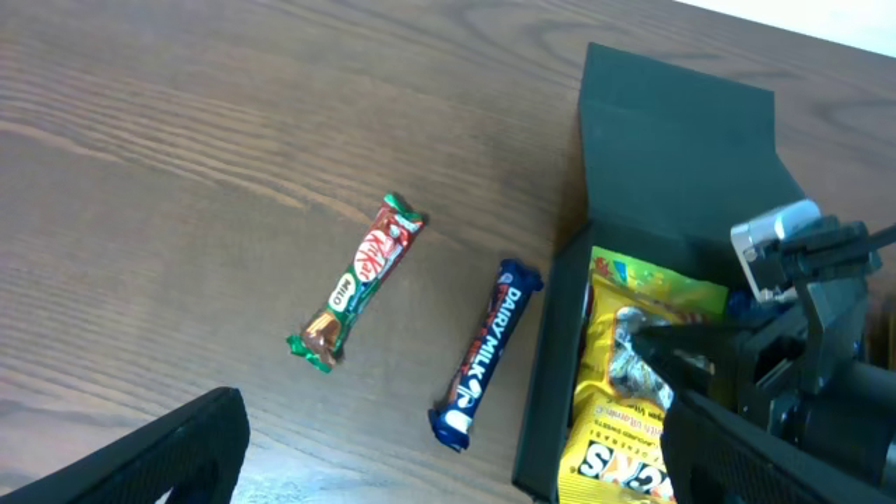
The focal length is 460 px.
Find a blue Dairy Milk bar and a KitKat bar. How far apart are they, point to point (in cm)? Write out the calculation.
Blue Dairy Milk bar: pixel (482, 356), depth ≈ 32.1 cm
KitKat bar: pixel (356, 280), depth ≈ 33.2 cm
Difference across the image ≈ 10.5 cm
Depth difference = 33.2 - 32.1 = 1.1 cm
Total distance = √(difference across the image² + depth difference²) = √(10.5² + 1.1²) = 10.6 cm
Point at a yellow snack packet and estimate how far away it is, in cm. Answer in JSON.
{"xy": [615, 462], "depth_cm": 25.4}
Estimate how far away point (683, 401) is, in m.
0.088
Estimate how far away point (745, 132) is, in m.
0.446
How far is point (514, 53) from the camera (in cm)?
45.2
